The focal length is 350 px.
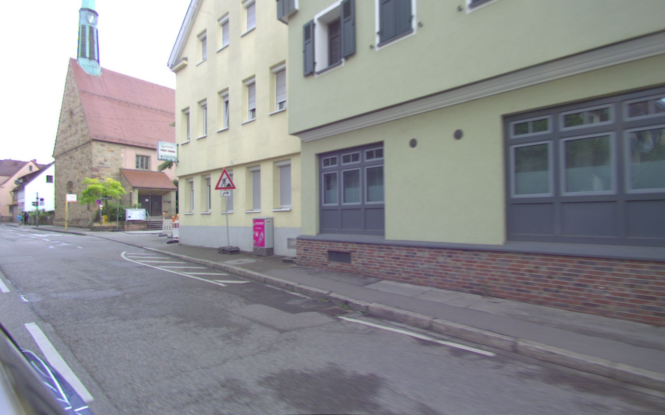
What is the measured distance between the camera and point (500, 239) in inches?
220

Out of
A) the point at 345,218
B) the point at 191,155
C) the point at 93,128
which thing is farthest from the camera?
the point at 93,128

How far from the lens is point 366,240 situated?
7.56 meters

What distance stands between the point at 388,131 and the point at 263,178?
18.2 feet

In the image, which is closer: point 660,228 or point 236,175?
point 660,228

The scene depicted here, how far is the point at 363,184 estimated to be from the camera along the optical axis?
7.87 metres

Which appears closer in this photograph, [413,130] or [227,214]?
[413,130]

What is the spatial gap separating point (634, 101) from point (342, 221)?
5564 millimetres

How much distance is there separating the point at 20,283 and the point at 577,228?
11029mm

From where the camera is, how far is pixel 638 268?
437cm

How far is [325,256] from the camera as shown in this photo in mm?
8463

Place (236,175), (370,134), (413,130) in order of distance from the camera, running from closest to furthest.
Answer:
1. (413,130)
2. (370,134)
3. (236,175)

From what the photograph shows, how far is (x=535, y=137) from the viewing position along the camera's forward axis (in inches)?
212

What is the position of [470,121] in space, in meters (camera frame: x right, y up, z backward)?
(2.48, 1.43, -5.97)

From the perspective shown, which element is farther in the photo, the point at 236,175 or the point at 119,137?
the point at 119,137

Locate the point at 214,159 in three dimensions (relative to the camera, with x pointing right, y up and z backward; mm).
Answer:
(-4411, 1756, -13452)

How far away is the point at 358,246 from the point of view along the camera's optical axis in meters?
7.66

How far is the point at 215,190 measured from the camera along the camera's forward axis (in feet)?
39.1

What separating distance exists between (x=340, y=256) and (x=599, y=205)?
515 centimetres

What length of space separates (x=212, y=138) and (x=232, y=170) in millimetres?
1949

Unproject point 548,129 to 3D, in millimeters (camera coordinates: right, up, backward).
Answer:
(3380, 1140, -5288)

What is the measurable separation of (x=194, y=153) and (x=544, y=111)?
12.9m

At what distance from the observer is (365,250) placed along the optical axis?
7511mm
